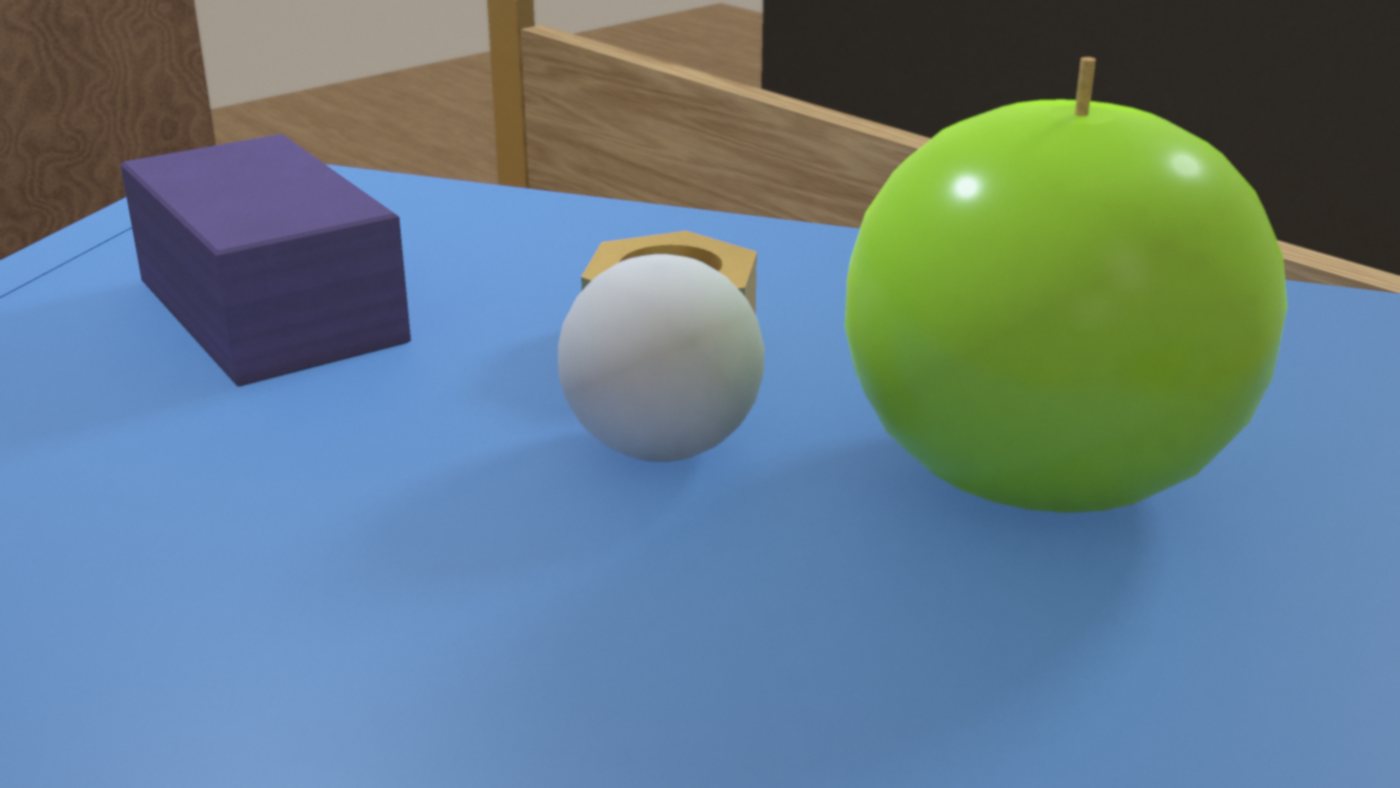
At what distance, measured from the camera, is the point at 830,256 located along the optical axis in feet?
1.36

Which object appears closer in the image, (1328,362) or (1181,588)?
(1181,588)

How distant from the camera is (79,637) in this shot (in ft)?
0.85

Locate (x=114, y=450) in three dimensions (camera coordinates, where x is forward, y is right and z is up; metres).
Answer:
(0.318, -0.124, -0.012)

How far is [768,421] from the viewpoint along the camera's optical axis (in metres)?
0.33

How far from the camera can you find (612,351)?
0.29 m

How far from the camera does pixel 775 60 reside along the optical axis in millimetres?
1669

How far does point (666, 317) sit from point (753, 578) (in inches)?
2.08

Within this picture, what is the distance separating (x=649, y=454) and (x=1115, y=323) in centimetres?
9.7

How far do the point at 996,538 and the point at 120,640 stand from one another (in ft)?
0.53

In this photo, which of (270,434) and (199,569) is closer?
(199,569)

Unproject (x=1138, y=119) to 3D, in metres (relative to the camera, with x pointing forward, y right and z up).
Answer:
(0.276, 0.080, 0.050)

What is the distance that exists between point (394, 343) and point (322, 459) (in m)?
0.05

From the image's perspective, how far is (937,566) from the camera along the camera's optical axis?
0.919 feet

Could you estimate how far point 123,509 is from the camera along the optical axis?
11.71 inches

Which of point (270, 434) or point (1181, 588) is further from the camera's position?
point (270, 434)

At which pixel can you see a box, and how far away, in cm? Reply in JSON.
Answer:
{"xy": [268, 256], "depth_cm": 33.6}

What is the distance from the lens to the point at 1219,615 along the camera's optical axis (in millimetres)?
266
